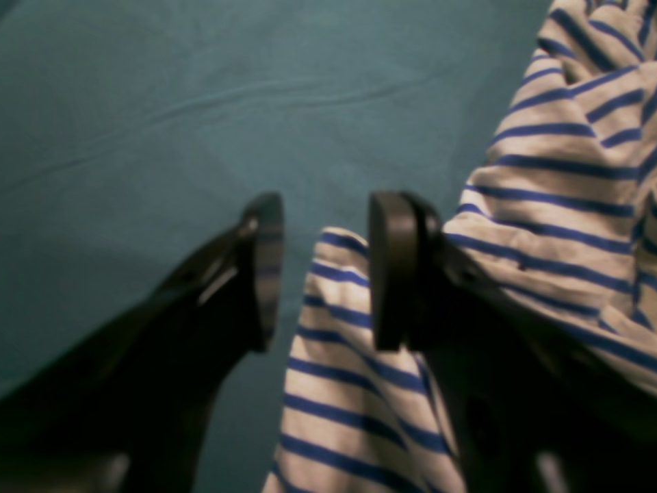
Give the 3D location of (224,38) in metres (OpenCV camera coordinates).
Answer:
(-0.072, -0.144, 0.259)

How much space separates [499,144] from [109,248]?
0.232 meters

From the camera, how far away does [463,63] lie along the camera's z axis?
23.6cm

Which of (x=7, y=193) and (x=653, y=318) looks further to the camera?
(x=7, y=193)

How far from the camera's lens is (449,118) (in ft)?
0.744

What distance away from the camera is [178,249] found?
0.221m

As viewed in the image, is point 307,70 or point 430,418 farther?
point 307,70

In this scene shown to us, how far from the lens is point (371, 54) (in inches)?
9.63

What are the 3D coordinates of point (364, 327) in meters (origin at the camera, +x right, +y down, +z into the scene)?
(0.015, 0.033, 0.152)

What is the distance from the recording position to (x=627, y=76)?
0.181m

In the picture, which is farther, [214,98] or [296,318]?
[214,98]

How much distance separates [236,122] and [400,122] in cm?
10.4

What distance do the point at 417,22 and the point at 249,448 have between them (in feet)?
0.911

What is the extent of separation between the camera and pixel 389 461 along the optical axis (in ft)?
0.494

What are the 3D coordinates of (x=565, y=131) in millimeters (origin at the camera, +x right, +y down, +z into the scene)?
(116, -56, 178)

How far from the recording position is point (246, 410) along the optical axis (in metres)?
0.194

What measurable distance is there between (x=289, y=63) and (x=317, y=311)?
0.556 feet

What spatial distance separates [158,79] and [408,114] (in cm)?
17.0

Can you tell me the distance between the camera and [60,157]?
246mm

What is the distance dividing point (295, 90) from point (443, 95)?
0.094 metres

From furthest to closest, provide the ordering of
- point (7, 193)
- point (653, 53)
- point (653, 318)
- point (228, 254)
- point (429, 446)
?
point (7, 193) → point (653, 53) → point (653, 318) → point (429, 446) → point (228, 254)

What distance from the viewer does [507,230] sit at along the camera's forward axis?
0.607 feet

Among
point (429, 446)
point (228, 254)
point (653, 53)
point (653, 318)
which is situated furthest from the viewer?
point (653, 53)
